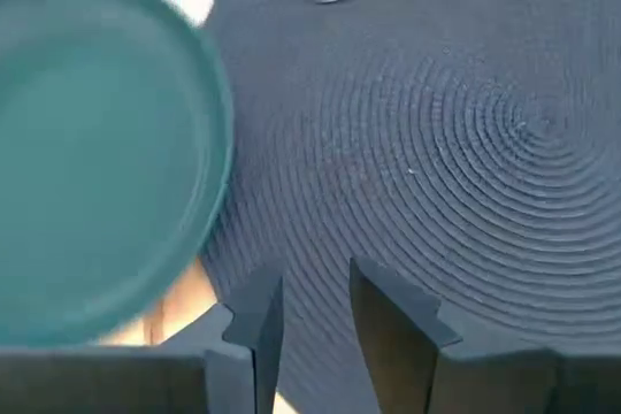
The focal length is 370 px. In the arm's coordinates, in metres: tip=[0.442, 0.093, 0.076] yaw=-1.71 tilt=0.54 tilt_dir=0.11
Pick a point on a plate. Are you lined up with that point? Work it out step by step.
Plate: pixel (56, 173)
Spot straight below the gripper: (332, 274)
Gap right in the image ≈ -0.147 m
Gap up in the image ≈ 0.053 m
Image right, in the arm's axes = (cos(yaw), sin(yaw)) = (cos(-1.71), sin(-1.71)) = (-0.139, -0.990)
Image up, in the arm's axes = (-sin(yaw), cos(yaw)) = (0.990, -0.139)
Move = gap right * image right + gap up * image up = -0.147 * (-0.139, -0.990) + 0.053 * (0.990, -0.139) = (0.073, 0.138) m
Target = tip + move = (0.442, 0.093) + (0.073, 0.138) = (0.515, 0.231) m
Distance to move = sqrt(0.073^2 + 0.138^2) = 0.156 m
Lined up (within 0.02 m)? 0.156 >= 0.02, so no
